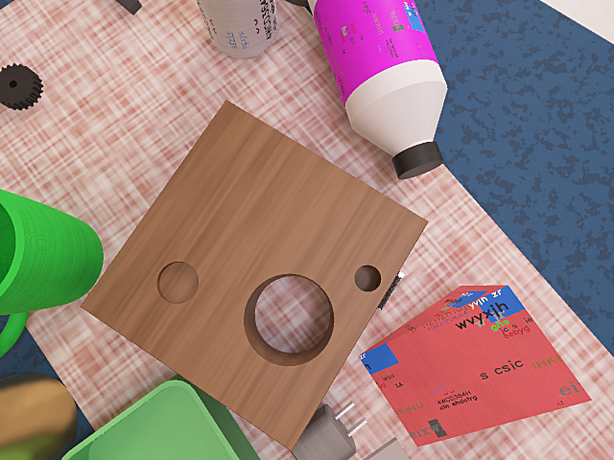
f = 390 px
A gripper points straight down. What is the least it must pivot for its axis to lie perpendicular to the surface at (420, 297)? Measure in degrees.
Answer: around 0°
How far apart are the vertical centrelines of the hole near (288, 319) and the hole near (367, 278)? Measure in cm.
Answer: around 5.1 cm
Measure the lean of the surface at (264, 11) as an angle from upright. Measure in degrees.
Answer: around 0°
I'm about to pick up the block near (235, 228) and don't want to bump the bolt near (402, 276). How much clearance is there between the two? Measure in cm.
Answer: around 0.6 cm
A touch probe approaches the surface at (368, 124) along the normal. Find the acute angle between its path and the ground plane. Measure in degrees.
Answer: around 18°
